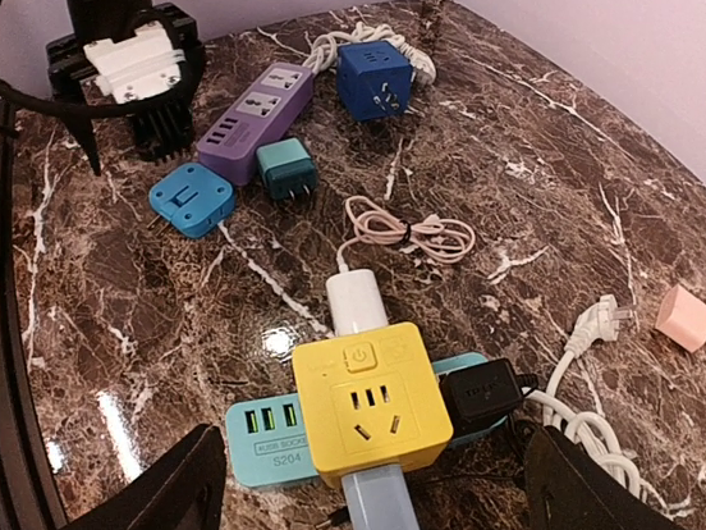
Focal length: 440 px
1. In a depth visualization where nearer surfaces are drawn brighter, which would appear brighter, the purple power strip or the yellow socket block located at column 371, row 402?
the yellow socket block
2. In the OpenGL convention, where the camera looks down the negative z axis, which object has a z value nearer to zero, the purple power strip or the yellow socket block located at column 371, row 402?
the yellow socket block
